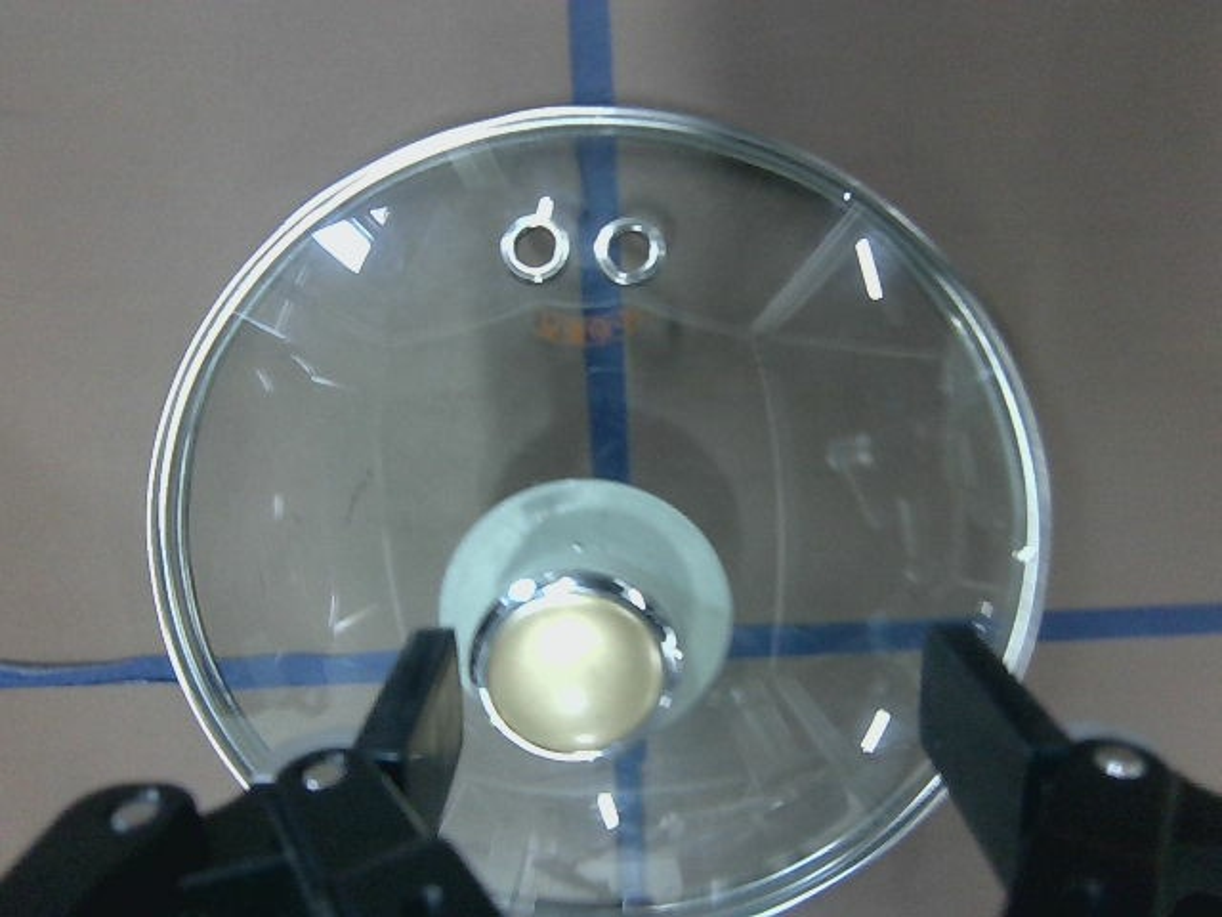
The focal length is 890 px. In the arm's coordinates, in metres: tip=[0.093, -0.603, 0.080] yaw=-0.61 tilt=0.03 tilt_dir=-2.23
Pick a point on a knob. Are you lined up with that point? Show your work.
Knob: pixel (571, 661)
Where the gripper would land: (682, 578)
Gap right in the picture ≈ -0.024 m
Gap up in the picture ≈ -0.008 m
Picture right, in the arm's axes = (cos(yaw), sin(yaw)) = (cos(-0.61), sin(-0.61)) = (0.820, -0.573)
Picture up, in the arm's axes = (-sin(yaw), cos(yaw)) = (0.573, 0.820)
Move = gap right · picture right + gap up · picture up = -0.024 · (0.820, -0.573) + (-0.008) · (0.573, 0.820) = (-0.024, 0.007) m
Target = tip + move = (0.093, -0.603) + (-0.024, 0.007) = (0.069, -0.596) m
Length of the move = √((-0.024)² + 0.007²) = 0.025 m
Lined up (within 0.02 m)? 0.025 ≥ 0.02, so no
